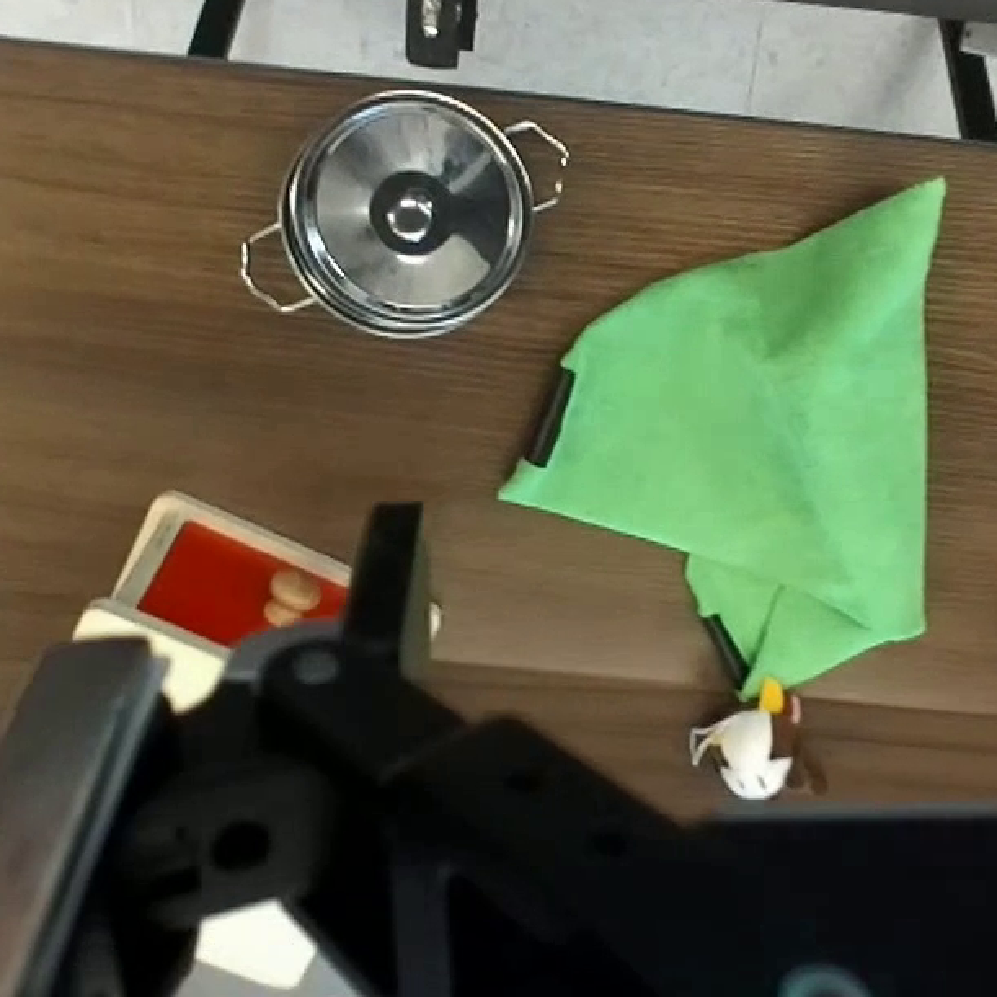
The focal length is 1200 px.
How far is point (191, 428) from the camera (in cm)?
55.1
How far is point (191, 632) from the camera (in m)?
0.48
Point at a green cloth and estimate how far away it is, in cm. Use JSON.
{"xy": [769, 426], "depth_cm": 51.0}
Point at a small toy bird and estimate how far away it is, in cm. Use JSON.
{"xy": [748, 757], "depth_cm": 57.8}
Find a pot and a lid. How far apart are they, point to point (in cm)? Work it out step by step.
Pot: pixel (403, 327), depth ≈ 49.8 cm
Lid: pixel (449, 257), depth ≈ 47.5 cm
Difference in the image plane ≈ 3.4 cm
Depth difference = 49.8 - 47.5 = 2.3 cm
Total distance = √(difference in the image plane² + depth difference²) = √(3.4² + 2.3²) = 4.1 cm
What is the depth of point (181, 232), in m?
0.52
